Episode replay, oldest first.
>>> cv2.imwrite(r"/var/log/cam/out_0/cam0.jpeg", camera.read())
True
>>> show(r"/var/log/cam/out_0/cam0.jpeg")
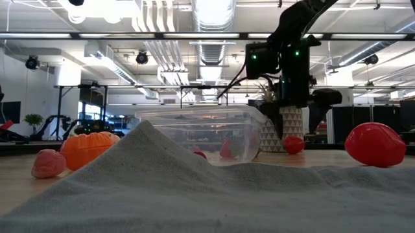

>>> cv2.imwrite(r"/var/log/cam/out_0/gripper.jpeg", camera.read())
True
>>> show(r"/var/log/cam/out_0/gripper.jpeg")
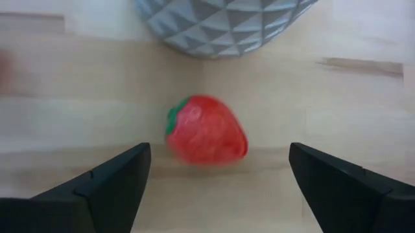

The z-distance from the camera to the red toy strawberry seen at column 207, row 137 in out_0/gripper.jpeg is 11.4 centimeters.
